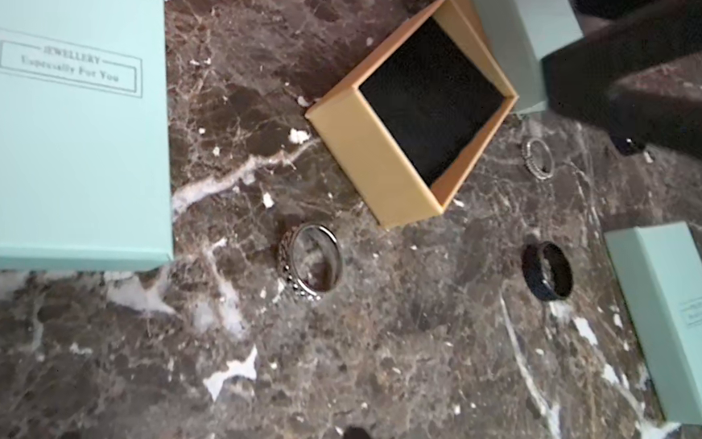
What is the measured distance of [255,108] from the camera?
0.179m

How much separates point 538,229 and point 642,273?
0.059 m

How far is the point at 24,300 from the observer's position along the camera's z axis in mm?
118

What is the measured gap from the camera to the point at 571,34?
0.277 meters

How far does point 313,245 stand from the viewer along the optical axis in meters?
0.183

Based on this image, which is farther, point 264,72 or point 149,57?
point 264,72

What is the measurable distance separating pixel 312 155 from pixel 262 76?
3.1 centimetres

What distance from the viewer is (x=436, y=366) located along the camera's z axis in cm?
21.0

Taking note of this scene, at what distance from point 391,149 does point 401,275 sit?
47mm

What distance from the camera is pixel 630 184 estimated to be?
1.131 feet

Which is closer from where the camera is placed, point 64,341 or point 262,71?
point 64,341

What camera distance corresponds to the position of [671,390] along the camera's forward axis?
29.8 centimetres

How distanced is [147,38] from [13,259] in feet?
0.195

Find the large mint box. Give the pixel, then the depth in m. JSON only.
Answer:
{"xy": [47, 82], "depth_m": 0.104}

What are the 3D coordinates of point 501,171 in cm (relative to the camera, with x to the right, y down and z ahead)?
(6.3, -2.2, 26.6)

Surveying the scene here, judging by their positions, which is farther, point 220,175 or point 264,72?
point 264,72

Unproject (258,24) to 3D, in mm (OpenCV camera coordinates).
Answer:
(-33, -66, 188)

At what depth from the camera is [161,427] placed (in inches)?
5.38
